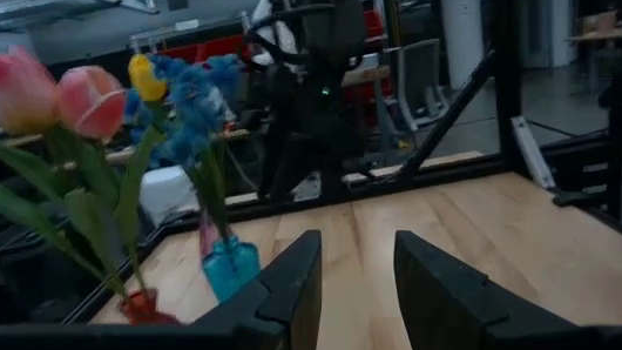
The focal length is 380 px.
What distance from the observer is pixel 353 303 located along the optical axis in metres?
0.46

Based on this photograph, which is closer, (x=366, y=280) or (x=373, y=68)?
(x=366, y=280)

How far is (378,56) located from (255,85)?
264.5 cm

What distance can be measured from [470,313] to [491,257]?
0.48m

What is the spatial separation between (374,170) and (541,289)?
0.52 meters

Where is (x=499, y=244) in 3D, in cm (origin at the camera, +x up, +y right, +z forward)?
(-9.7, 26.1, 51.0)

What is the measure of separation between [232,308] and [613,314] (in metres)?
0.43

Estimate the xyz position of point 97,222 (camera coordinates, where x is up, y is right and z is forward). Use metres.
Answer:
(-0.034, -0.150, 0.272)

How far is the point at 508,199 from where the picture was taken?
0.64 metres

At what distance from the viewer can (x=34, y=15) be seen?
15.670 feet

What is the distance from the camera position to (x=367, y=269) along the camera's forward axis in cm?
52.5

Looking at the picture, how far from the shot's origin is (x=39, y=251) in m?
2.17

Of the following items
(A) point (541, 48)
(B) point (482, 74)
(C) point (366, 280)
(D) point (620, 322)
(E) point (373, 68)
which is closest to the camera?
(D) point (620, 322)

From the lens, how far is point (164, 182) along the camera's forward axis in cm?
263.2

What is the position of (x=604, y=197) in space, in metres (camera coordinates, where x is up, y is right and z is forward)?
(-0.047, 0.609, 0.752)

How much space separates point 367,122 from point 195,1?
9.998 ft

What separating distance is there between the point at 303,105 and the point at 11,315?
2.72 m

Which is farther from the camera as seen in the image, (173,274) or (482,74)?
(482,74)

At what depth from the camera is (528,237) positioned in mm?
510

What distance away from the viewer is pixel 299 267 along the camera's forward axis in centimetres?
8.0

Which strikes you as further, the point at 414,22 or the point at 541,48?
the point at 541,48

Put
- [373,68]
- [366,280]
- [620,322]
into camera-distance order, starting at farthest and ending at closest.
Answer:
[373,68], [366,280], [620,322]

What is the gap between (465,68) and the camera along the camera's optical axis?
4.72 metres
